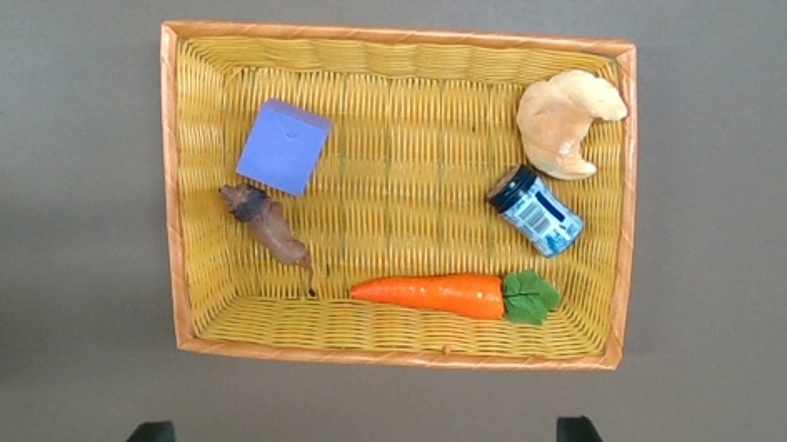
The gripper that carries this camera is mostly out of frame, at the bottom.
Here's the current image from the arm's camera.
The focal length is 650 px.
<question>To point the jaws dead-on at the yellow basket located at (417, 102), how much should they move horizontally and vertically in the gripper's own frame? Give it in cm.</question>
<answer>2.0 cm to the right, 9.2 cm up</answer>
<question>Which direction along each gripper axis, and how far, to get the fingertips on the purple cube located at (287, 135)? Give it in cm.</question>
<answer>8.9 cm to the left, 6.3 cm up, 38.1 cm forward</answer>
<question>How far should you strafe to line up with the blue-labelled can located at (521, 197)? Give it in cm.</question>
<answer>10.8 cm to the right</answer>
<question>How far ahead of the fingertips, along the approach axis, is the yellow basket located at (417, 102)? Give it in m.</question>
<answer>~0.439 m</answer>
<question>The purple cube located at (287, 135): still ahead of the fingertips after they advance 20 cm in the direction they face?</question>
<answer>yes</answer>
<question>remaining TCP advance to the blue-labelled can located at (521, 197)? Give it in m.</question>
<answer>~0.397 m</answer>
